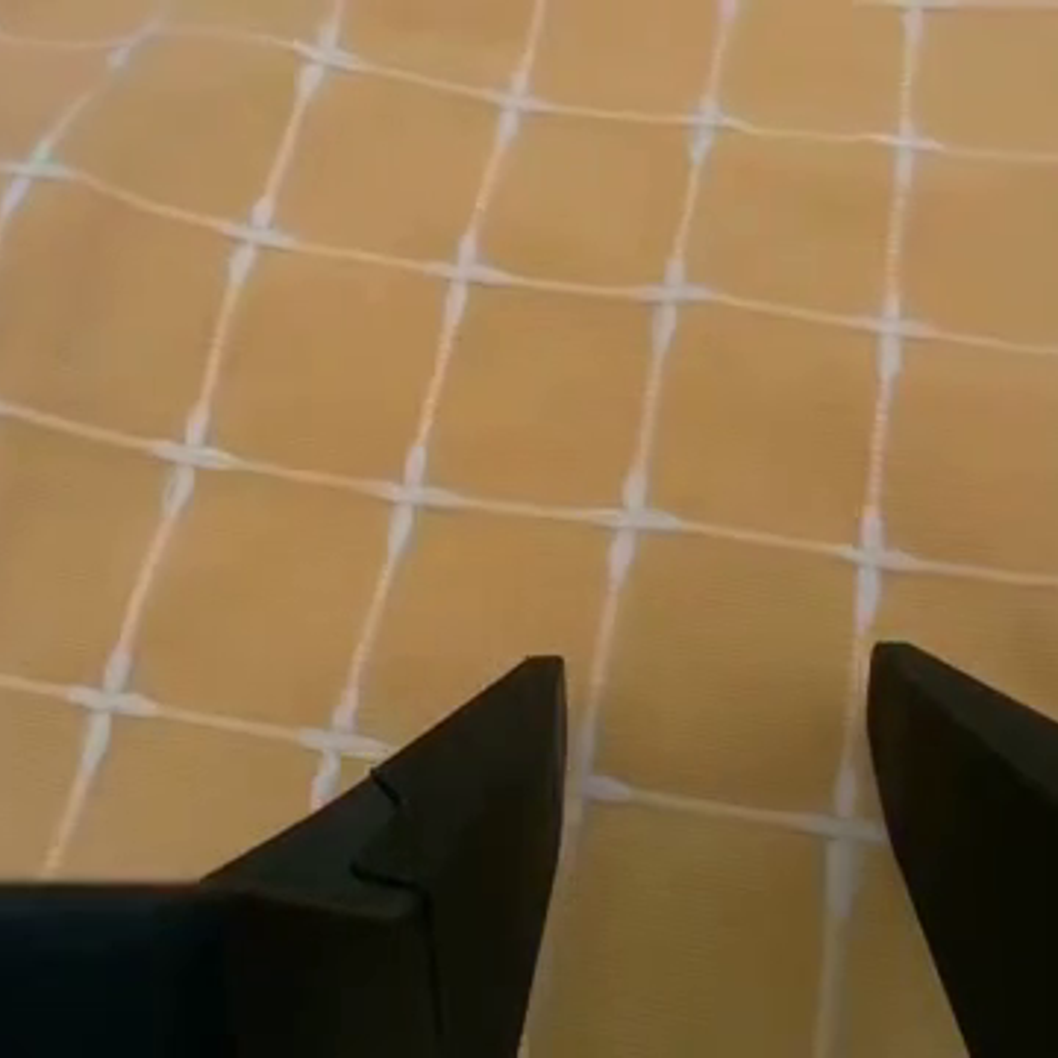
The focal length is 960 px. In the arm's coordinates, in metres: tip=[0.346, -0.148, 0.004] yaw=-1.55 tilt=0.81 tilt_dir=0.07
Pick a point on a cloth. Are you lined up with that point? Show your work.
Cloth: pixel (709, 721)
Going straight down, the gripper lands at: (713, 749)
Error right in the image ≈ 0.000 m
Error up in the image ≈ 0.004 m
Image right, in the arm's axes = (cos(yaw), sin(yaw)) = (cos(-1.55), sin(-1.55)) = (0.021, -1.000)
Image up, in the arm's axes = (-sin(yaw), cos(yaw)) = (1.000, 0.021)
Move = error right · image right + error up · image up = 0.000 · (0.021, -1.000) + 0.004 · (1.000, 0.021) = (0.004, 0.000) m
Goal = tip + move = (0.346, -0.148) + (0.004, 0.000) = (0.350, -0.148) m
Length of the move = √(0.004² + 0.000²) = 0.004 m
Lined up (within 0.02 m)? 0.004 < 0.02, so yes
